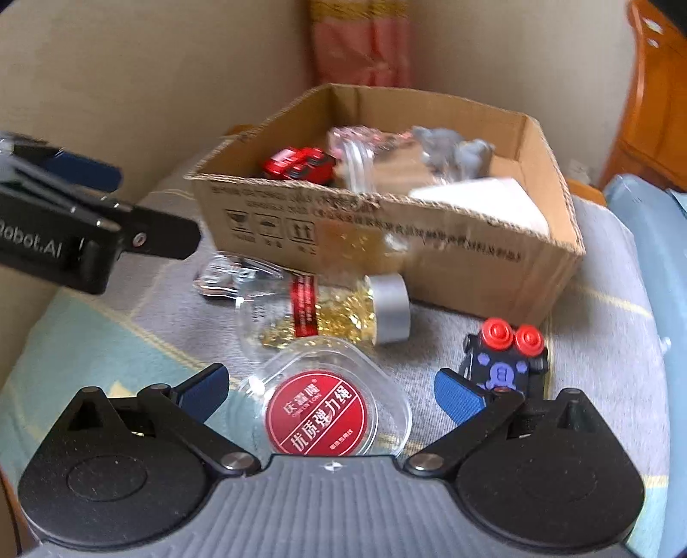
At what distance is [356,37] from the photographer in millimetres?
551

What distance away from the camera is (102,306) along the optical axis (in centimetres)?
22.6

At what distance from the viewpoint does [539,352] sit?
15.1 centimetres

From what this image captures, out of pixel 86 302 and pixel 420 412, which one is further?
pixel 86 302

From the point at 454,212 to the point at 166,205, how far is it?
0.961 ft

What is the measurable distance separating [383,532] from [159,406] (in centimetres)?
6.7

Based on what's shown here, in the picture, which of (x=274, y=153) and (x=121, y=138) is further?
(x=121, y=138)

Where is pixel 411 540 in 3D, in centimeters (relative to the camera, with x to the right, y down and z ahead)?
(1.2, 3.7, 3.7)

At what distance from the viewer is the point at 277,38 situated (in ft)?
1.729

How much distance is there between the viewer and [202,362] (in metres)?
0.193

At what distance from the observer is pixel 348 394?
0.136 m

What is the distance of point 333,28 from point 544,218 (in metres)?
0.682

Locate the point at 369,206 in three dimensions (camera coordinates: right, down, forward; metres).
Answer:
(0.019, -0.046, 0.162)

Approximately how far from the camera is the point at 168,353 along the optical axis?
197 mm

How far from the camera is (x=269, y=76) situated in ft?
1.838

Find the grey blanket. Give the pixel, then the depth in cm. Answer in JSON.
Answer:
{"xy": [601, 326], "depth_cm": 18.5}

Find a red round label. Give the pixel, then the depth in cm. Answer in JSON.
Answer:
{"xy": [320, 409], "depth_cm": 13.2}

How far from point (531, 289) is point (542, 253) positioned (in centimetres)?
2.8

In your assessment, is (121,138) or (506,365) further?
(121,138)
